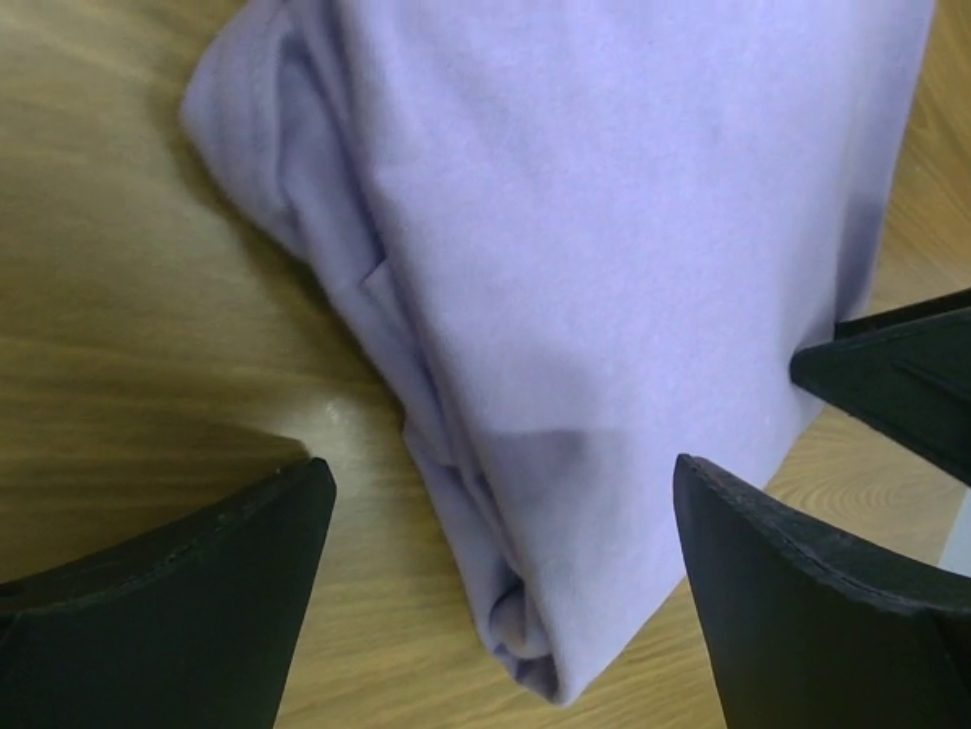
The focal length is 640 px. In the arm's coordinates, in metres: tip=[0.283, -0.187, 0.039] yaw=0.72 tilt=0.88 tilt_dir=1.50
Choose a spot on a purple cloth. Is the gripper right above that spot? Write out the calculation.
Purple cloth: pixel (579, 218)
Spot straight below the gripper: (500, 469)
Offset right in the picture: about 0.018 m
Offset up in the picture: about 0.056 m
Picture right, in the arm's axes = (cos(yaw), sin(yaw)) = (cos(0.72), sin(0.72)) = (0.752, 0.659)
Picture up, in the arm's axes = (-sin(yaw), cos(yaw)) = (-0.659, 0.752)
Move = offset right * picture right + offset up * picture up = 0.018 * (0.752, 0.659) + 0.056 * (-0.659, 0.752) = (-0.023, 0.054) m
Goal = tip + move = (0.283, -0.187) + (-0.023, 0.054) = (0.260, -0.133) m
Length of the move = sqrt((-0.023)^2 + 0.054^2) = 0.059 m
Lined up (within 0.02 m)? 0.059 >= 0.02, so no
